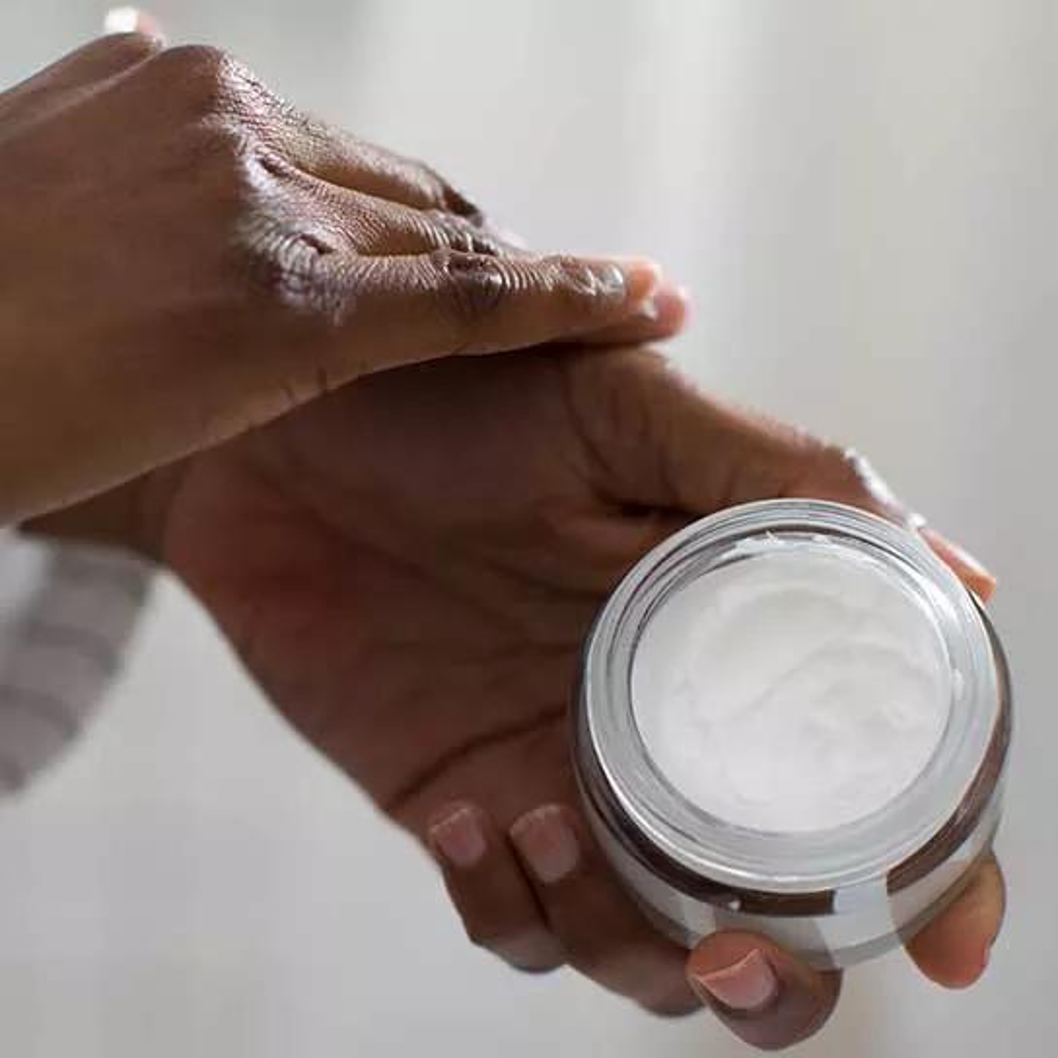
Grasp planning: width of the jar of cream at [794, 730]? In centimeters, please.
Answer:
6.7 cm
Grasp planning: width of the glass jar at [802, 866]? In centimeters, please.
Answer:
6.6 cm
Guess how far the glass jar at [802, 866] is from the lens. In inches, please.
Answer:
16.0 in
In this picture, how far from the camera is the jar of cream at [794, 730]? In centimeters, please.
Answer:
42.0 cm
